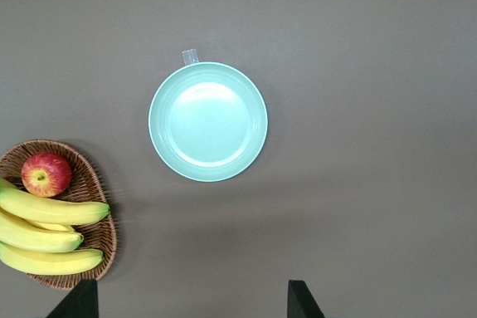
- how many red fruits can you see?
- just one
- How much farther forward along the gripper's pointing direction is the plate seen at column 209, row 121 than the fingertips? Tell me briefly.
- Roughly 15.7 in.
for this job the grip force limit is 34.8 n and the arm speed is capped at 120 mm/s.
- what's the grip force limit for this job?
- the grip force limit is 34.8 n.
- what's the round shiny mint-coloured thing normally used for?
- it's normally used for serving or eating food.
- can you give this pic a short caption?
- fruit basket and mint plate on grey
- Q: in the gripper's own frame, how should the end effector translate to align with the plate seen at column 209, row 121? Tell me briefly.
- Just 0.1 in right and 4.1 in up.
